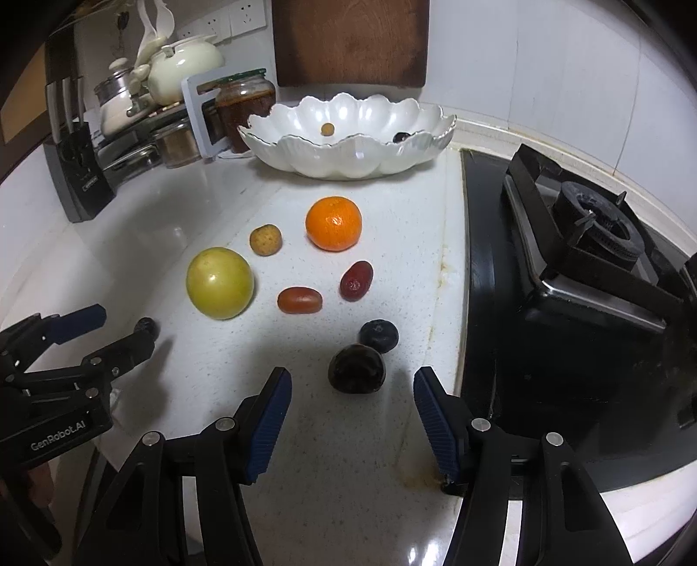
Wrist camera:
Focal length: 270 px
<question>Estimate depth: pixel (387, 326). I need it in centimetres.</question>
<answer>The range from the camera to pixel (387, 326) is 15.5 centimeters.</answer>
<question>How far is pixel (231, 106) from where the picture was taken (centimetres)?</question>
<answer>Pixel (231, 106) has a depth from the camera of 30.6 centimeters.</answer>
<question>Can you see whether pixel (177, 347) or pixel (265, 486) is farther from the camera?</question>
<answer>Between pixel (177, 347) and pixel (265, 486), the more distant from the lens is pixel (177, 347).</answer>
